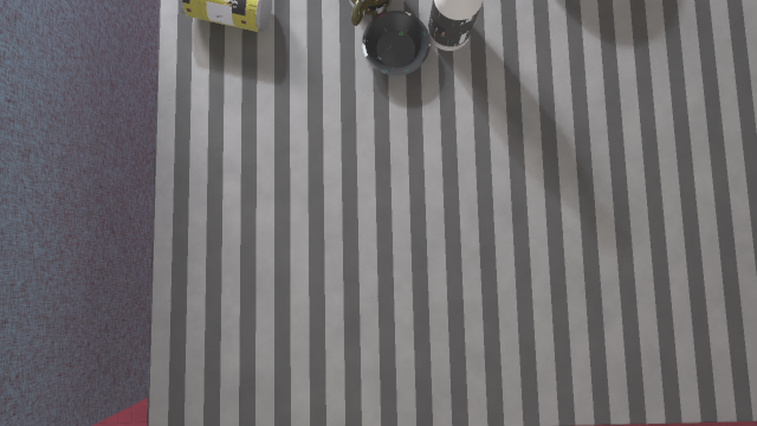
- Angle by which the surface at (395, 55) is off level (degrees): 0
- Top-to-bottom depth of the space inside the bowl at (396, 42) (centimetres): 2.2
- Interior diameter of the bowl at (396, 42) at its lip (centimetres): 9.5
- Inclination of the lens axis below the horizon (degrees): 83
